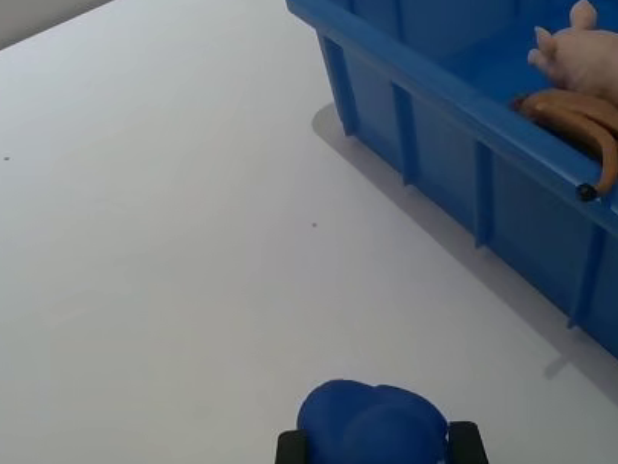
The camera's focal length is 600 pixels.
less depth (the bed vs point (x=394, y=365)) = bed not found
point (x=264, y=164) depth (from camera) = 291 mm
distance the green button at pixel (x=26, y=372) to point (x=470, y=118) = no green button in view
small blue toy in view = yes
